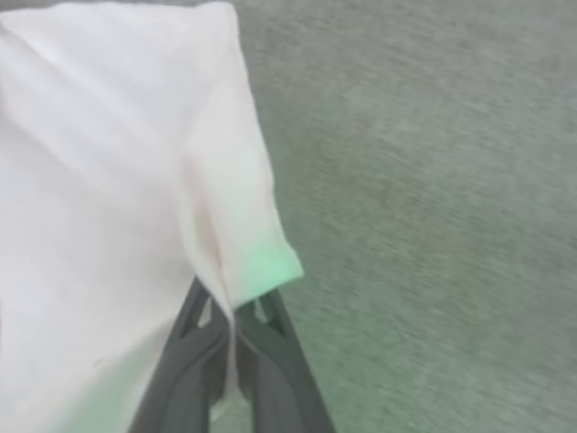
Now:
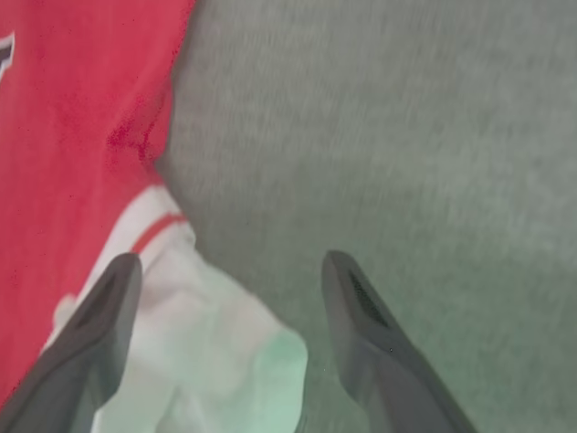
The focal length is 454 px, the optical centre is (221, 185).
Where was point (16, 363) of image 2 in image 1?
out of view
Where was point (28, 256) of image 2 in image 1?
out of view
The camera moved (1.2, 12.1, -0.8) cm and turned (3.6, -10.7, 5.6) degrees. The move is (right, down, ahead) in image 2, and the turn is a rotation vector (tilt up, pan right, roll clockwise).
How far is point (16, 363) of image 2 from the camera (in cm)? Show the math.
Same point in image 1: out of view, so can't triangulate
Depth by eye ≈ 15.9 cm
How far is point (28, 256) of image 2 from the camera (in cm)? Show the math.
Same point in image 1: out of view, so can't triangulate
Depth by eye ≈ 16.2 cm
